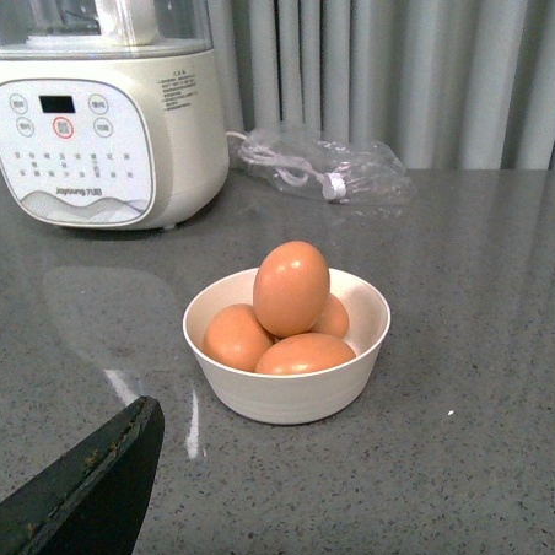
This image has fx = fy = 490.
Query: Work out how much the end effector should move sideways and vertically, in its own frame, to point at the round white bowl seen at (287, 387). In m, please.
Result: left by 0.020, down by 0.083
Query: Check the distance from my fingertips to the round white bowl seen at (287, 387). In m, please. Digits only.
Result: 0.137
